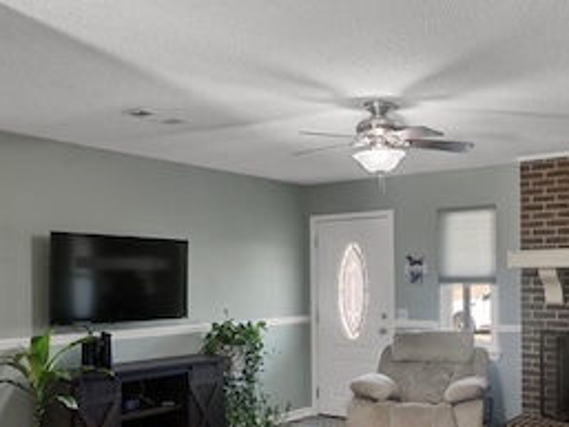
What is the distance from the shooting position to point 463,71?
3090 millimetres

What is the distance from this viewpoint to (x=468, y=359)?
501 centimetres

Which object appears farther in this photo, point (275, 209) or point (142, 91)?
point (275, 209)

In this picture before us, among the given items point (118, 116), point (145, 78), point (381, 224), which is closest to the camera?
point (145, 78)

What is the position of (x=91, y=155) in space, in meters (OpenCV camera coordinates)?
(-1.36, -0.40, 5.30)

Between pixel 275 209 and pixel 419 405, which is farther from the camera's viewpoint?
pixel 275 209

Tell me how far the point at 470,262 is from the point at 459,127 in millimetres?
1826

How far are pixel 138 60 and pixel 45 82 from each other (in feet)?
2.11

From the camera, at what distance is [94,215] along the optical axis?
5.28 metres

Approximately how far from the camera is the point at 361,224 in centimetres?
653

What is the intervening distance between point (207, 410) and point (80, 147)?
2.19m

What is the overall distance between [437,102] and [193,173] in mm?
2847

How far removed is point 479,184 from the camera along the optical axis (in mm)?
5676

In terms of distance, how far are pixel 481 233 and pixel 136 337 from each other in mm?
2949

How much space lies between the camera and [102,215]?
533 cm

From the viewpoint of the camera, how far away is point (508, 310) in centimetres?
540

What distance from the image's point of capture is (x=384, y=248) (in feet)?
20.7

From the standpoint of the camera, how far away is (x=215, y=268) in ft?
20.0

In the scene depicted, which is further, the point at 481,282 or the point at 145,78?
the point at 481,282

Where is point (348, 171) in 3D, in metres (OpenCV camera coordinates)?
(0.61, -0.37, 6.12)

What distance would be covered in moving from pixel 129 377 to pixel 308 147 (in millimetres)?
2070

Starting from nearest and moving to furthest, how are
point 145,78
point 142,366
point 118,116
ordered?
point 145,78 → point 118,116 → point 142,366

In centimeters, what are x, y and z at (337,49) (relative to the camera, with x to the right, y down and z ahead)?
(24, -69, 289)
